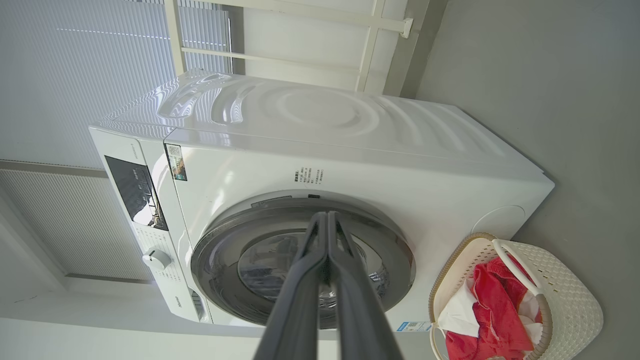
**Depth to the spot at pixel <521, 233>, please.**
51.0 centimeters

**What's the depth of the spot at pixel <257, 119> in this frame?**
49.3 centimeters

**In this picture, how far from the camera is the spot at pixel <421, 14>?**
91.7 centimeters

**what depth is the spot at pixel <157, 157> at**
39.2 centimeters

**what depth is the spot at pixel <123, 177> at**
42.3 centimeters

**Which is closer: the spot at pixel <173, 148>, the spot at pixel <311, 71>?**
The spot at pixel <173, 148>

